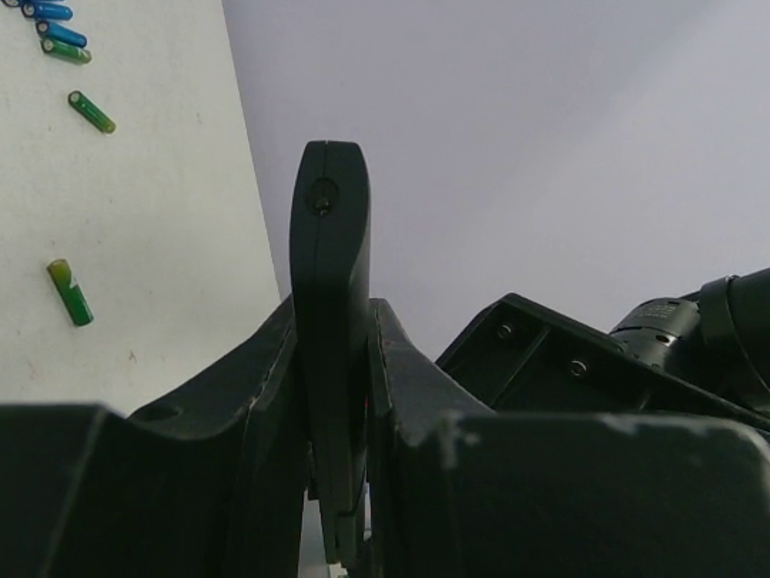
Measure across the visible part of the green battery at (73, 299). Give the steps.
Physical size ≈ 4.5 cm
Edge pixels: (54, 260), (85, 324)
Size in the image = √((85 − 54)² + (324 − 260)²) = 71 px
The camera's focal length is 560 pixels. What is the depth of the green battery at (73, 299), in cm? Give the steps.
Distance from the camera = focal length × physical size / size in the image = 560 × 4.5 / 71 = 35.5 cm
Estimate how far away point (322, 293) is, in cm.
8.7
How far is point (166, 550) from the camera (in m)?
0.049
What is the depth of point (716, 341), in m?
0.243
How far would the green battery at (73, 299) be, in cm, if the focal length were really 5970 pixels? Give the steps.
Distance from the camera = focal length × physical size / size in the image = 5970 × 4.5 / 71 = 378.4 cm
